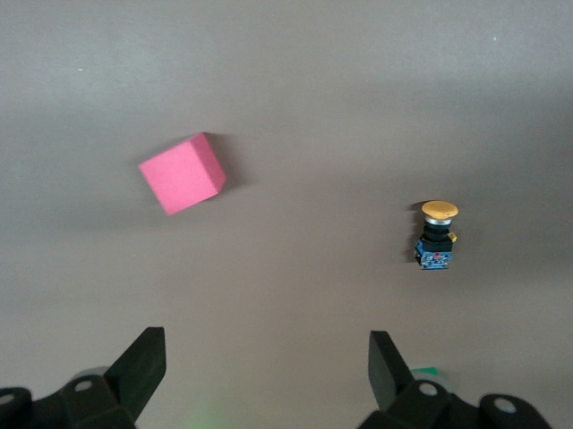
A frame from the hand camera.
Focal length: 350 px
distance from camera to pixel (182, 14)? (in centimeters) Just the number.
34.3
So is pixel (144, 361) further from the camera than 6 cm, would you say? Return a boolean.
True
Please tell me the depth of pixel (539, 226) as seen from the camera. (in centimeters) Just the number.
43.2
